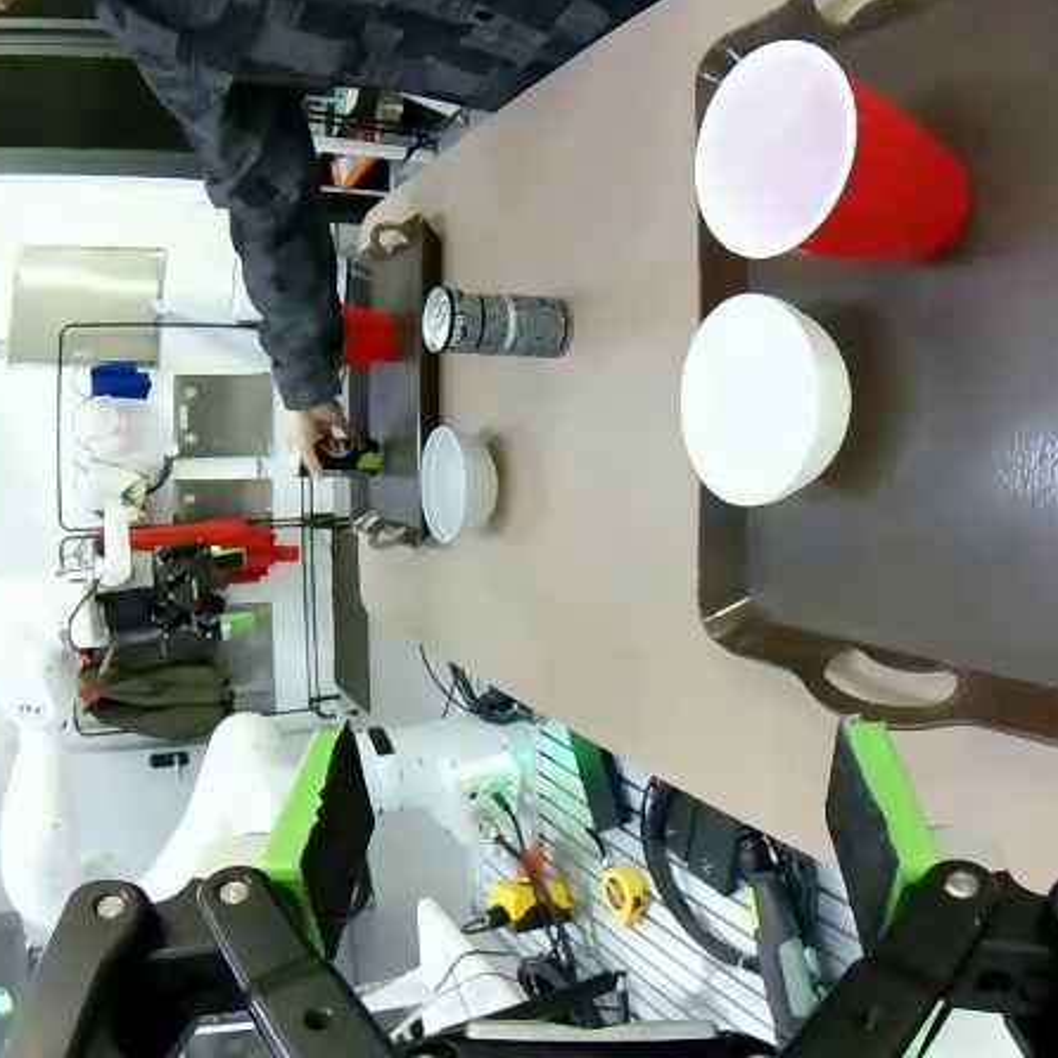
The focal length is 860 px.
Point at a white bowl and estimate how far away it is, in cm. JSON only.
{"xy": [767, 394], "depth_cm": 43.3}
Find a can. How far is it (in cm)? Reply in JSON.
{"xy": [461, 321], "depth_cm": 65.2}
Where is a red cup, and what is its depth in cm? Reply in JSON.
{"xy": [819, 167], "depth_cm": 34.0}
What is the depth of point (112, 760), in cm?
391.7
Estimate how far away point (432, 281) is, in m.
0.950
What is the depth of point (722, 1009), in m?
0.787
